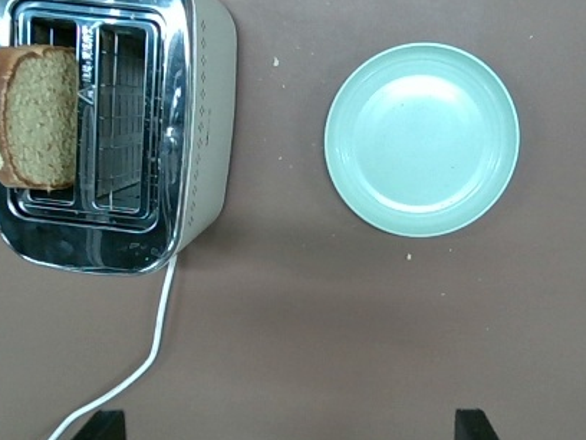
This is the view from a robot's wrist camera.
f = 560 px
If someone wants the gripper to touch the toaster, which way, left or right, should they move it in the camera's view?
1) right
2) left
2
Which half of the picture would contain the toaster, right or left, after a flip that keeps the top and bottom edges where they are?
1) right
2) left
1
